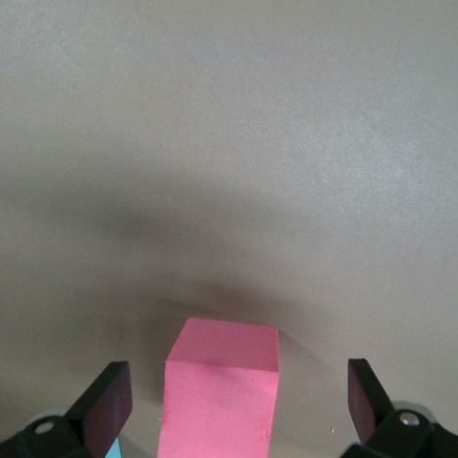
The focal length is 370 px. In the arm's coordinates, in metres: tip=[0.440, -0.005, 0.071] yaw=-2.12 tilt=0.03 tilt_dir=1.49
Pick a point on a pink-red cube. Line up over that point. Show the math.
Pink-red cube: at (219, 386)
Going straight down, the gripper lands at: (249, 307)
Offset right in the picture ≈ -0.011 m
Offset up in the picture ≈ -0.020 m
Picture right, in the arm's axes = (cos(yaw), sin(yaw)) = (cos(-2.12), sin(-2.12)) = (-0.522, -0.853)
Picture up, in the arm's axes = (-sin(yaw), cos(yaw)) = (0.853, -0.522)
Move = offset right × picture right + offset up × picture up = -0.011 × (-0.522, -0.853) + (-0.020) × (0.853, -0.522) = (-0.011, 0.020) m
Target = tip + move = (0.440, -0.005) + (-0.011, 0.020) = (0.429, 0.015) m
Distance to move = √((-0.011)² + 0.020²) = 0.023 m
Lined up before moving (within 0.02 m)? 0.023 ≥ 0.02, so no
